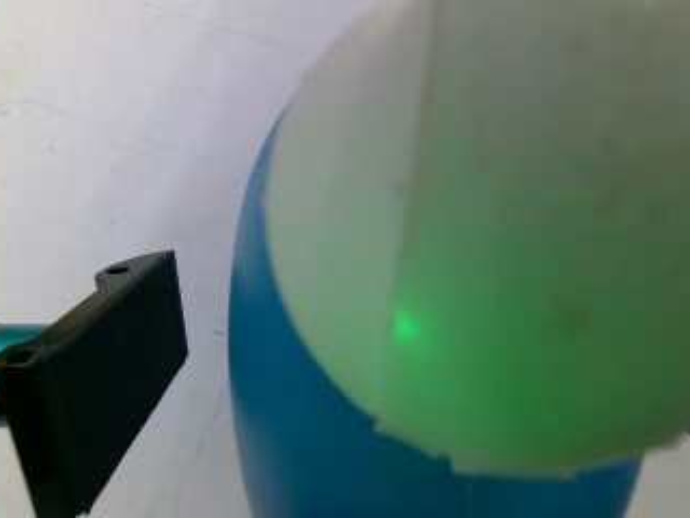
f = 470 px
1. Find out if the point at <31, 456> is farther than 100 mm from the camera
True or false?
False
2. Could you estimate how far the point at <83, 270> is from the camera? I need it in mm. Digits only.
223
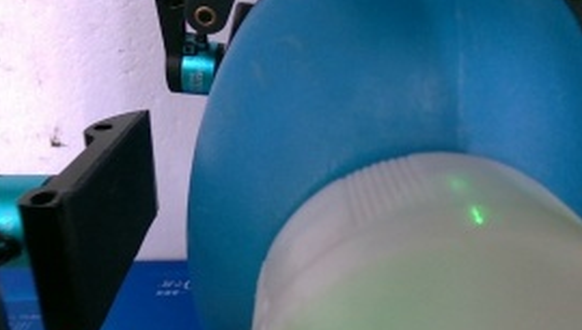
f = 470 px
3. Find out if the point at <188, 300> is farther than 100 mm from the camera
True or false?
True
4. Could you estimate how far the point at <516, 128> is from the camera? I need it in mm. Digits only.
73
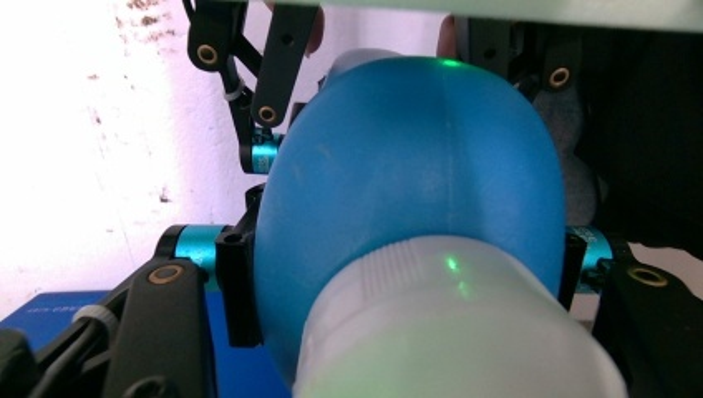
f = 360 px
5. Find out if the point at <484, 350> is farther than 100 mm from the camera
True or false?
False
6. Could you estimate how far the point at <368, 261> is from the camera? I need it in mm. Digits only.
71
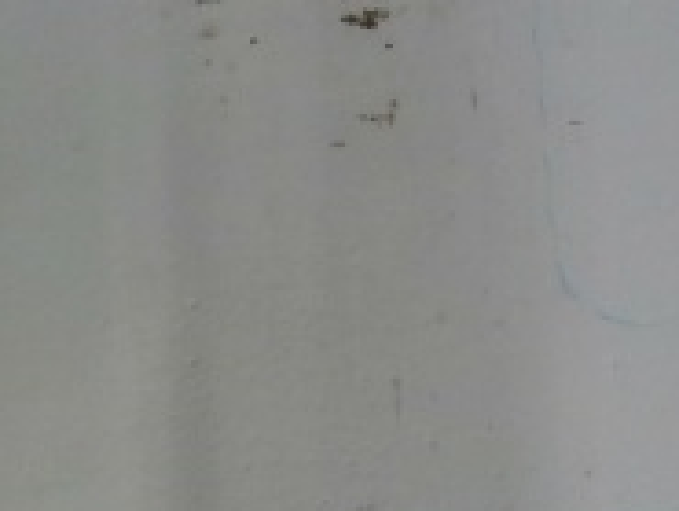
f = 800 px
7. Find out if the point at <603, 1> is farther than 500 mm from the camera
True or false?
False
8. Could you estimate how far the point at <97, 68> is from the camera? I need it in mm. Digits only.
249
